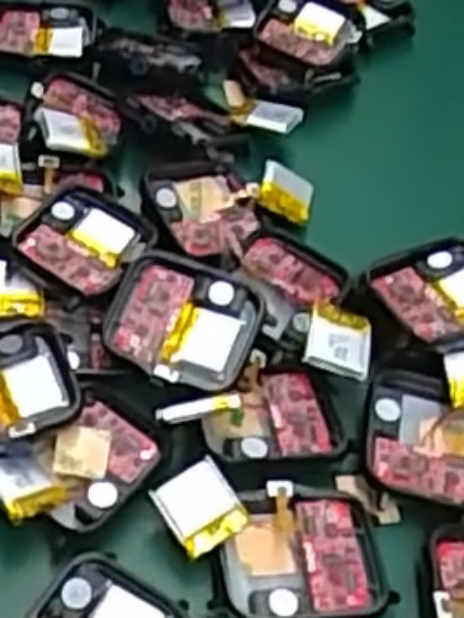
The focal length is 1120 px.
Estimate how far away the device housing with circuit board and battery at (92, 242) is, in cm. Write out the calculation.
Endpoints: (34, 211), (118, 283)
Real size ≈ 3.5 cm
Size in the image = √((118 - 34)² + (283 - 211)²) = 111 px
Depth = focal length × real size / size in the image = 1120 × 3.5 / 111 = 35.3 cm
